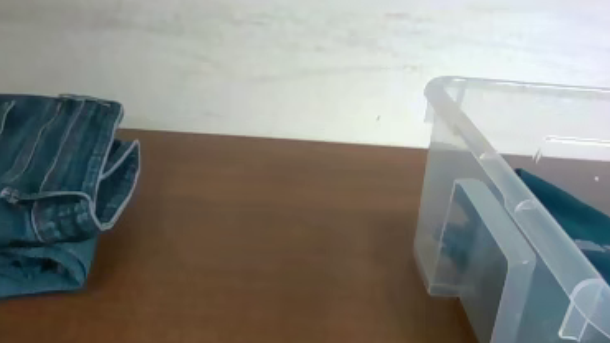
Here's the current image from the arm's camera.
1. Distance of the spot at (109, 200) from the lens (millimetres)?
378 millimetres
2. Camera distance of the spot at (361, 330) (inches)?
14.2 inches
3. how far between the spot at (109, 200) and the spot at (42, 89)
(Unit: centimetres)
28.6 centimetres
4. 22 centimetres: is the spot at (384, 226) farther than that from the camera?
Yes
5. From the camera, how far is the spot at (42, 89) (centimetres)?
58.5 centimetres
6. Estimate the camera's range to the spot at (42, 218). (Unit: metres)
0.328 metres
